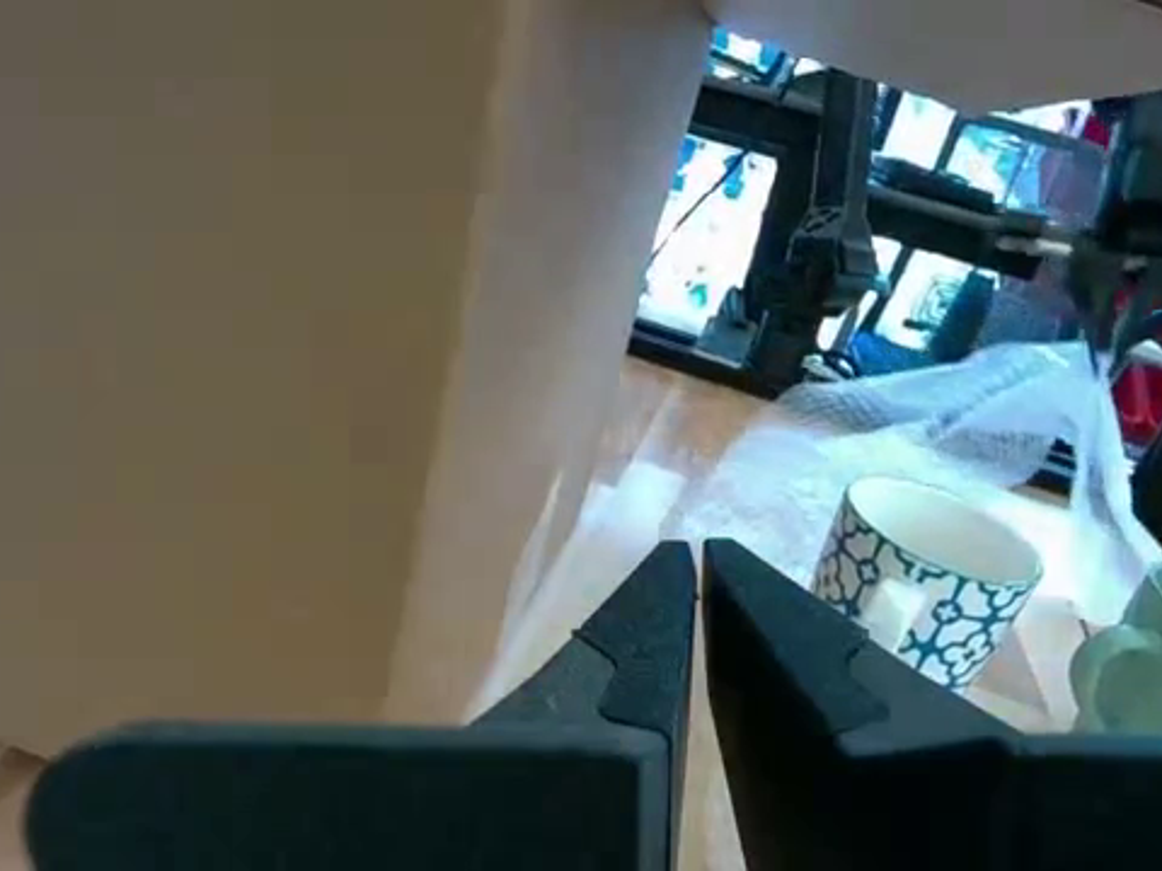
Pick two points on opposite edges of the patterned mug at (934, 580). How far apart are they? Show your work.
Real size ≈ 7.8 cm
Opposite edges: (835, 518), (1007, 626)
Size in pixels = √((1007 − 835)² + (626 − 518)²) = 203 px
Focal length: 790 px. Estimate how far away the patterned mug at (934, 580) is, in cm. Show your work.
Depth = focal length × real size ÷ size in pixels = 790 × 7.8 ÷ 203 = 30.4 cm
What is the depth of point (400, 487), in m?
0.17
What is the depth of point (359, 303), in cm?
15.7
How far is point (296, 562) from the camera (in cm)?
18.4
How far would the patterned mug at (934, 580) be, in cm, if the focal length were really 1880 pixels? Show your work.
Depth = focal length × real size ÷ size in pixels = 1880 × 7.8 ÷ 203 = 72.2 cm
